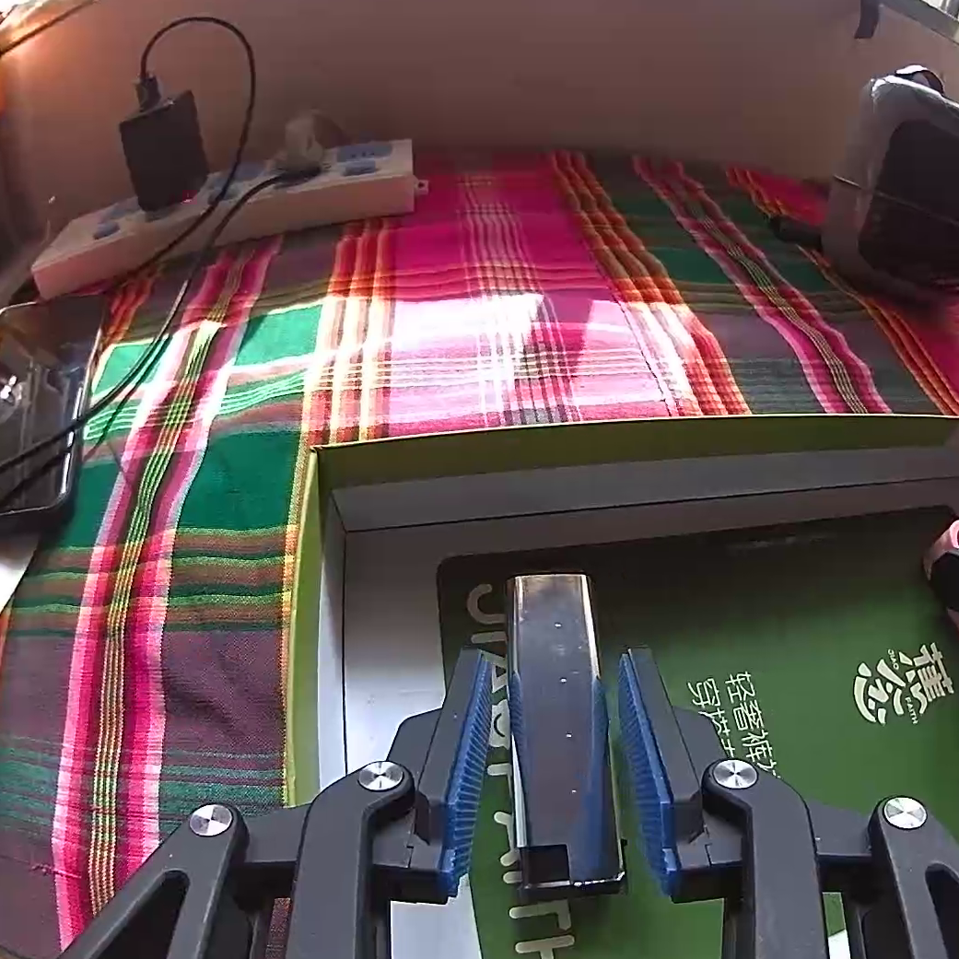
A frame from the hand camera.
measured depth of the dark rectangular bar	119 millimeters
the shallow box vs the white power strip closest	The shallow box
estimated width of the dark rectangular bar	21 millimeters
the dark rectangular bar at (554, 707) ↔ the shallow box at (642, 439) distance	70 millimeters
